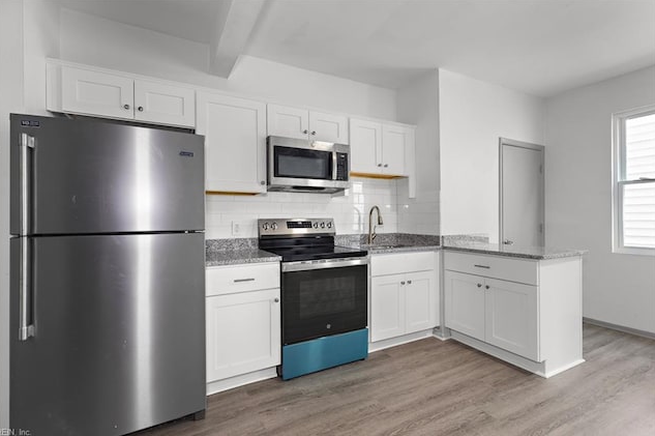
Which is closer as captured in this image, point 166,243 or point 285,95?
point 166,243

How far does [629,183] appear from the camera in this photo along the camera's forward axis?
3384 mm

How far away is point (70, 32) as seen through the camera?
2.35 meters

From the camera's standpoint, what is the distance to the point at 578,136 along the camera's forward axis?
148 inches

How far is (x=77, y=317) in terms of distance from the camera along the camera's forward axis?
1600 mm

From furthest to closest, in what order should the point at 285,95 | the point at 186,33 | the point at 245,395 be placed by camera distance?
1. the point at 285,95
2. the point at 186,33
3. the point at 245,395

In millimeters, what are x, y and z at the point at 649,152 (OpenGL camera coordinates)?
(3208, 650, -3284)

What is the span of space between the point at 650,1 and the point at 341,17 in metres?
2.11

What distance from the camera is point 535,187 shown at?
4.03 metres

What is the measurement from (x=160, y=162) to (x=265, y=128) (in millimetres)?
1050

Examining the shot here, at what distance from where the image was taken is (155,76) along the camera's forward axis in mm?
2624

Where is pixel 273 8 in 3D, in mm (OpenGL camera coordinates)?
(-382, 1482, -2320)

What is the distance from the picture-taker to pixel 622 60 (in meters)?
3.10

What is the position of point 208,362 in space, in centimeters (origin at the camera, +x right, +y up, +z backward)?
(-78, -95, -215)

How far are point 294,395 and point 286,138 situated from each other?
1.90 m

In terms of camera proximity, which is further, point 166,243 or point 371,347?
point 371,347

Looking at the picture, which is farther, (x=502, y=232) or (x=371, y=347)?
(x=502, y=232)

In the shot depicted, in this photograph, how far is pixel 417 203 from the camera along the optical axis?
3.50m

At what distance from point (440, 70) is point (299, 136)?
1.62 metres

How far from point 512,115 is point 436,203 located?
1.60 m

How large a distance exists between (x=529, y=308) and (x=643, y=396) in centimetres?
80

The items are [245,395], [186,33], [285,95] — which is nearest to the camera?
[245,395]

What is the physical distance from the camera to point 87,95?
6.83 feet
